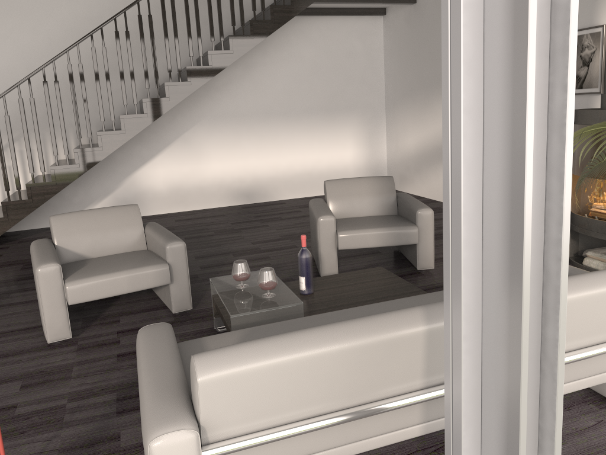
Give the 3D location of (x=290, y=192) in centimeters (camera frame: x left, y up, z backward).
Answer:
(20, 22, -807)

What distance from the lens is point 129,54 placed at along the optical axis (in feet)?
20.0

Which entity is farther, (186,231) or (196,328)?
(186,231)

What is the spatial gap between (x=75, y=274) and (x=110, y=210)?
768mm

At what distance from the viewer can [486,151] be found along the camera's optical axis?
1135mm

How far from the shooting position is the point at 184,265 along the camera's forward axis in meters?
3.62

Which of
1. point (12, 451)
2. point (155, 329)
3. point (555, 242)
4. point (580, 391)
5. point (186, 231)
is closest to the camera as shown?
point (555, 242)

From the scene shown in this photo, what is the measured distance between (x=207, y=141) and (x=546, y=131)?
6.76m

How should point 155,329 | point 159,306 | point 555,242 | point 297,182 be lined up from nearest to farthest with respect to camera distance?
point 555,242
point 155,329
point 159,306
point 297,182

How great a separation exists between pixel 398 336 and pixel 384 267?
2.88m

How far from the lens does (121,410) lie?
254cm

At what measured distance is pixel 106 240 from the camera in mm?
3930

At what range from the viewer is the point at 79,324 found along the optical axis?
362 centimetres

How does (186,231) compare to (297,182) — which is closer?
(186,231)

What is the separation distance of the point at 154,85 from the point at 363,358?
6355 millimetres

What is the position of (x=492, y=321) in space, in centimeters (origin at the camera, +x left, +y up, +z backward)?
(-43, -26, -118)

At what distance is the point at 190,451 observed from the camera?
1458 millimetres

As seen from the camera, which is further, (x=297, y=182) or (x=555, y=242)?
(x=297, y=182)

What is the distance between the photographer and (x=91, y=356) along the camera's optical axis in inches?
123

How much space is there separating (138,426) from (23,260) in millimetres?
3721

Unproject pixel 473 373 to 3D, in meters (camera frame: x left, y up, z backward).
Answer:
(-0.40, -0.39, -1.24)

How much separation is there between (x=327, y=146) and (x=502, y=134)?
7.12 meters

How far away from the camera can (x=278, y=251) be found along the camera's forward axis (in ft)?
17.0
